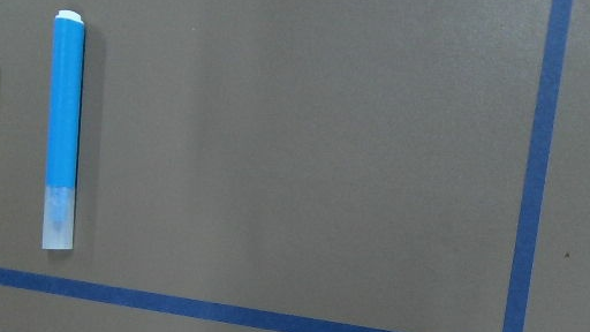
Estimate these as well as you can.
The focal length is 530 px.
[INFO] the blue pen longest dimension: 5.3 inches
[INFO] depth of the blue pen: 11.7 inches
